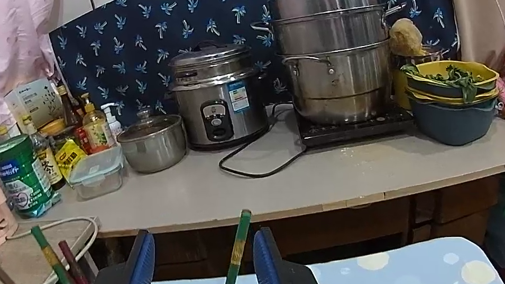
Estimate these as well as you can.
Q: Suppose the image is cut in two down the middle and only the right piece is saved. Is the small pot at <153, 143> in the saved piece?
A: no
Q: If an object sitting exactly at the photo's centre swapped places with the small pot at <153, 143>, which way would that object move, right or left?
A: left
